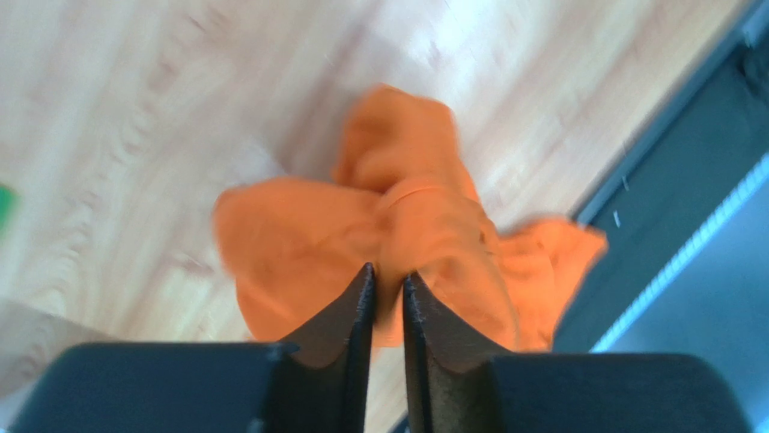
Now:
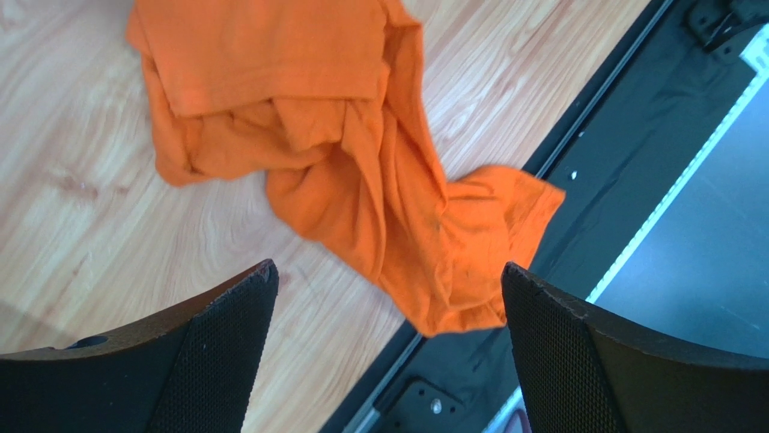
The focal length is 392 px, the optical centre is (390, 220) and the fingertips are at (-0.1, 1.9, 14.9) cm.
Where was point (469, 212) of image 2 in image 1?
[519, 261]
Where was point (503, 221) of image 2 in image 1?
[549, 264]
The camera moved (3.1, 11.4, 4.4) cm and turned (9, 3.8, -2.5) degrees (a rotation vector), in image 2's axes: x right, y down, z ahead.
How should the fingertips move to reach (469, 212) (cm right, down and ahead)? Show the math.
In image 1: (519, 261)
Lens distortion: small
Corrected for the turn = (519, 261) rotated by (-9, -3.8, 2.5) degrees = (491, 329)
Shift in y = 329 - 212 = 117 px
Pixels from centre = 329 - 220 = 109 px
Depth = (focal length * move down - pixels from centre * move ahead) / shift = (392 * 11.4 - 109 * 4.4) / 117 = (4468.8 - 479.6) / 117 = 3989.2 / 117 = 34.1 cm
Right of the camera = (x - centre x) * depth / focal length = (469 - 390) * 34.1 / 392 = 6.9 cm
Down from the camera = (y - centre y) * depth / focal length = (212 - 220) * 34.1 / 392 = -0.7 cm
From the fingertips = (right, down, depth) - fingertips = (6.9, -0.7, 34.1) - (-0.1, 1.9, 14.9) = (7.0, -2.6, 19.2) cm
Between the fingers? no
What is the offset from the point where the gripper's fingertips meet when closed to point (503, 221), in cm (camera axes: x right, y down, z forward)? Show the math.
In image 1: (549, 264)
Lens distortion: small
Corrected for the turn = (549, 264) rotated by (-9, -3.8, 2.5) degrees = (521, 333)
Shift in y = 333 - 221 = 112 px
Pixels from centre = 333 - 220 = 113 px
Depth = (focal length * move down - pixels from centre * move ahead) / shift = (392 * 11.4 - 113 * 4.4) / 112 = (4468.8 - 497.2) / 112 = 3971.6 / 112 = 35.5 cm
Right of the camera = (x - centre x) * depth / focal length = (503 - 390) * 35.5 / 392 = 10.2 cm
Down from the camera = (y - centre y) * depth / focal length = (221 - 220) * 35.5 / 392 = 0.1 cm
From the fingertips = (right, down, depth) - fingertips = (10.2, 0.1, 35.5) - (-0.1, 1.9, 14.9) = (10.3, -1.8, 20.6) cm
Between the fingers? no
